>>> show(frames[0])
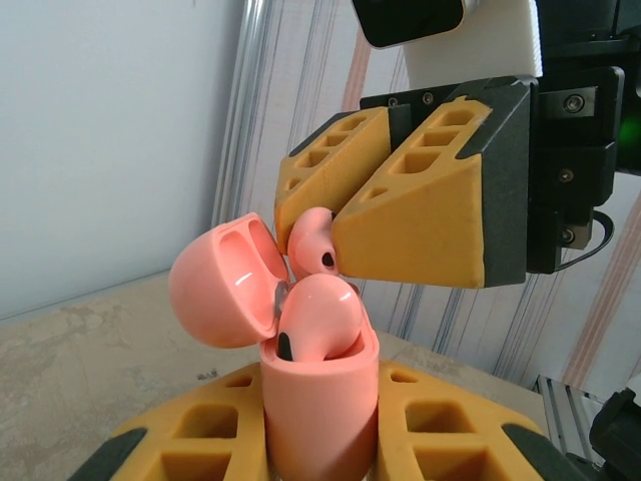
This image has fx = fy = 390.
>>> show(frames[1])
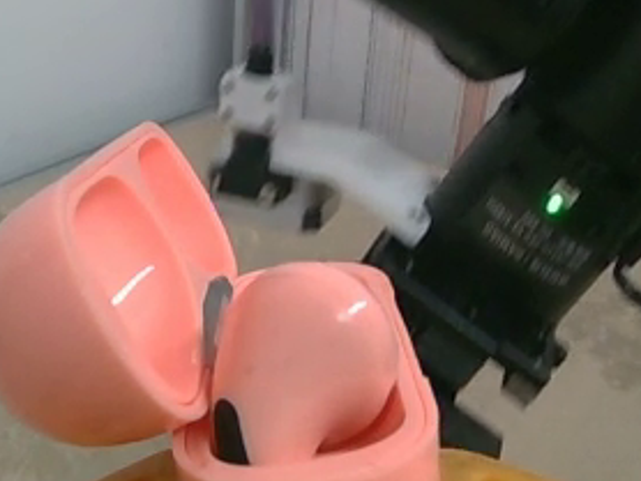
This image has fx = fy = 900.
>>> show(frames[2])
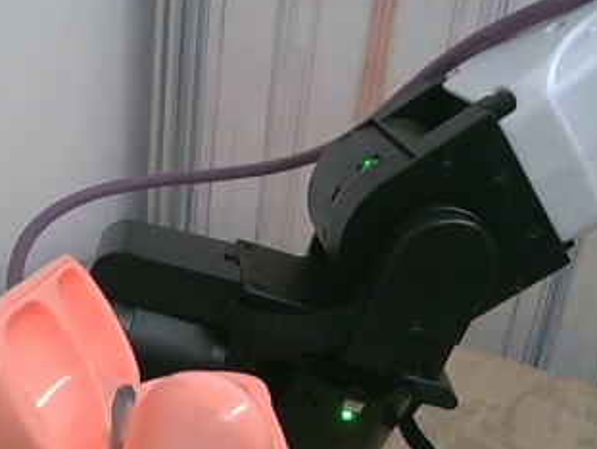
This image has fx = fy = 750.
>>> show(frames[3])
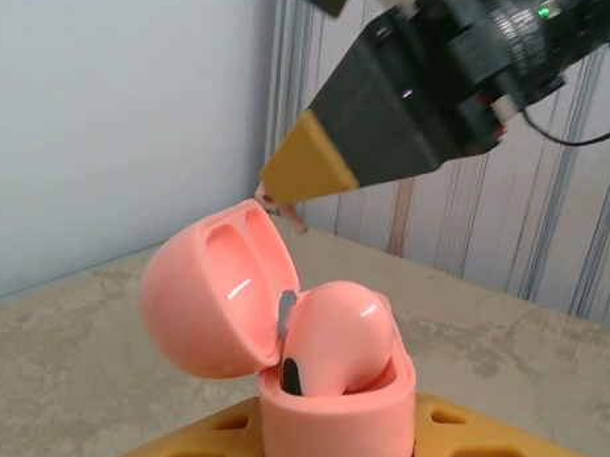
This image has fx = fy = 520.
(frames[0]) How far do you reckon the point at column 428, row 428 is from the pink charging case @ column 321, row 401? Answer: 2.5 cm
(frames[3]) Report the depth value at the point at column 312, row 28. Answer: 86.2 cm
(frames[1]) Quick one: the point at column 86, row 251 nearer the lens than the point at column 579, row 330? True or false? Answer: true
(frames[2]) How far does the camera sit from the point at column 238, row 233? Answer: 94.2 cm
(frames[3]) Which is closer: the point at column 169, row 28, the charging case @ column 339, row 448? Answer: the charging case @ column 339, row 448
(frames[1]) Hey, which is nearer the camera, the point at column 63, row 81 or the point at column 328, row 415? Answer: the point at column 328, row 415
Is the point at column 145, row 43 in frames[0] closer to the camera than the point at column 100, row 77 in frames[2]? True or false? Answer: true
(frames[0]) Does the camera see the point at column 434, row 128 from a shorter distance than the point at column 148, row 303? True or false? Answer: true
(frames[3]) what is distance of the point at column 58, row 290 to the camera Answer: 60.6 cm
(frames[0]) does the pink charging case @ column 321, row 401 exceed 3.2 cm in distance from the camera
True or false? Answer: true
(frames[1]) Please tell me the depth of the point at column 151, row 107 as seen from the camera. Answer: 95.8 cm
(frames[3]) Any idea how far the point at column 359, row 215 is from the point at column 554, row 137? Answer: 34.1 cm
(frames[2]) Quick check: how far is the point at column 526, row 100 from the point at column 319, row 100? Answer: 62.9 cm
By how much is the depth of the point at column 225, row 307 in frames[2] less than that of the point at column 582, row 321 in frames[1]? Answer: 35.3 cm
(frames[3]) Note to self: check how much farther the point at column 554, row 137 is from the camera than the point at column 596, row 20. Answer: 46.7 cm
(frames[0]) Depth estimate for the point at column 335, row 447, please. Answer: 6.3 cm
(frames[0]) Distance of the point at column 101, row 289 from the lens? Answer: 77.4 cm
